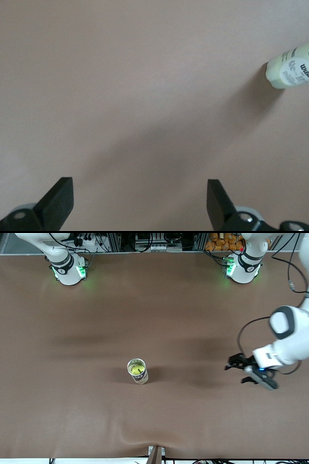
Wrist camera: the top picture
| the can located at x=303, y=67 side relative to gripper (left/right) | right |
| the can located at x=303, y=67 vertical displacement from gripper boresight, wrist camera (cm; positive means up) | 11.0 |
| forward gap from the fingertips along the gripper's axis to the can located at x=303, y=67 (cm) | 25.3 |
